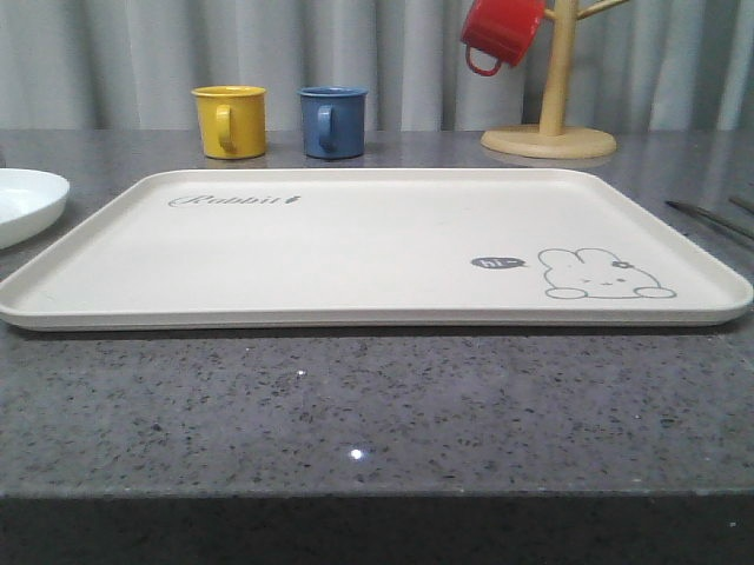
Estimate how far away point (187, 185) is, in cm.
50.3
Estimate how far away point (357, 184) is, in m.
0.508
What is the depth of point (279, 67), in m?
0.748
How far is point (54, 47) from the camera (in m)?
0.737
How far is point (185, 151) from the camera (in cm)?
78.5
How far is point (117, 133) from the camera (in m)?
0.842
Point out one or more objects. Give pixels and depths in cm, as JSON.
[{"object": "grey curtain", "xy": [642, 65], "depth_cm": 81.1}, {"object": "wooden mug tree stand", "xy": [551, 138], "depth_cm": 66.7}, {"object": "red enamel mug", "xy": [508, 31], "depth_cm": 60.9}, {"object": "blue enamel mug", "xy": [333, 117], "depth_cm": 59.3}, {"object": "cream rabbit serving tray", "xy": [642, 265], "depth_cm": 34.7}, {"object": "yellow enamel mug", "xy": [233, 118], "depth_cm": 59.0}]
